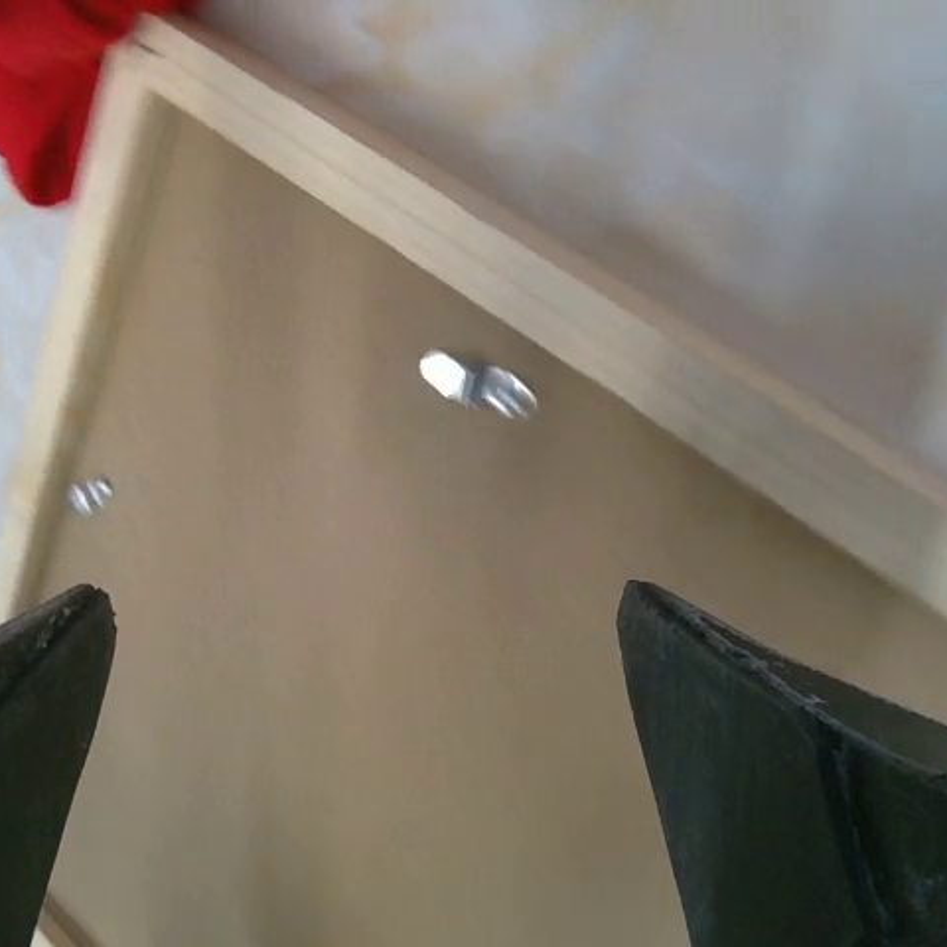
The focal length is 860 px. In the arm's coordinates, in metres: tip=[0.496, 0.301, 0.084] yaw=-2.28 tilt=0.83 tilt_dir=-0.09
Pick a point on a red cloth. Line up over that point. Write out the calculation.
Red cloth: pixel (18, 50)
Spot straight below the gripper: (505, 519)
Gap right in the image ≈ -0.108 m
Gap up in the image ≈ 0.105 m
Image right, in the arm's axes = (cos(yaw), sin(yaw)) = (cos(-2.28), sin(-2.28)) = (-0.651, -0.759)
Image up, in the arm's axes = (-sin(yaw), cos(yaw)) = (0.759, -0.651)
Move = gap right × image right + gap up × image up = -0.108 × (-0.651, -0.759) + 0.105 × (0.759, -0.651) = (0.150, 0.014) m
Goal = tip + move = (0.496, 0.301) + (0.150, 0.014) = (0.646, 0.315) m
Length of the move = √(0.150² + 0.014²) = 0.151 m
Lined up before the move (within 0.02 m)? 0.151 ≥ 0.02, so no
